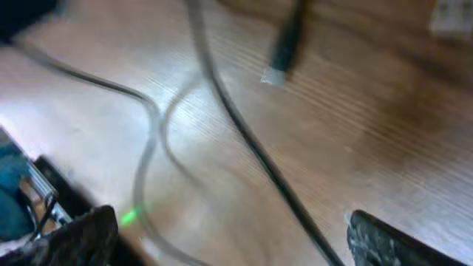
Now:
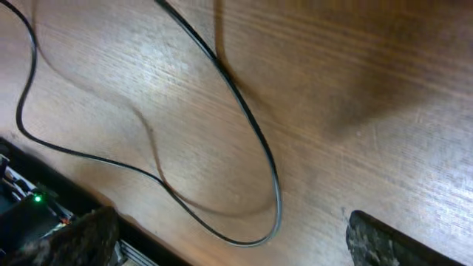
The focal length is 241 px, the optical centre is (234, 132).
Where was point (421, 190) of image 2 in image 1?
out of view
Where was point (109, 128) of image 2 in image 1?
[210, 216]
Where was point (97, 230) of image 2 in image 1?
on the gripper
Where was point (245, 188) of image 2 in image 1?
out of view
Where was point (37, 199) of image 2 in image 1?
hidden
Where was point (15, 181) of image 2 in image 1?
[55, 219]
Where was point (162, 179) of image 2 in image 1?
out of view
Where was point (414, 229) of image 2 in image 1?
out of view
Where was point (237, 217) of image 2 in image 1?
out of view
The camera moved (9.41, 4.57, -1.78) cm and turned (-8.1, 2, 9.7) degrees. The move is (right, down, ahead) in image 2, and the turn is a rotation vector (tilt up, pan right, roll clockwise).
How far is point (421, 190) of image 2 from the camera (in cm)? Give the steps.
In image 1: out of view, so can't triangulate
Depth by eye ≈ 10.5 cm
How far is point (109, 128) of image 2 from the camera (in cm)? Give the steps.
In image 1: (210, 216)
Lens distortion: small
Without the rotation = (210, 216) rotated by (8.1, -2, -9.7) degrees = (214, 183)
Shift in x = 214 − 109 = 105 px
Pixels from centre = 214 − 234 = -20 px
Depth = (focal length × move right − pixels from centre × move ahead) ÷ shift = (241 × 9.41 − (-20) × (-1.78)) ÷ 105 = (2267.81 − 35.6) ÷ 105 = 2232.21 ÷ 105 = 21.3 cm
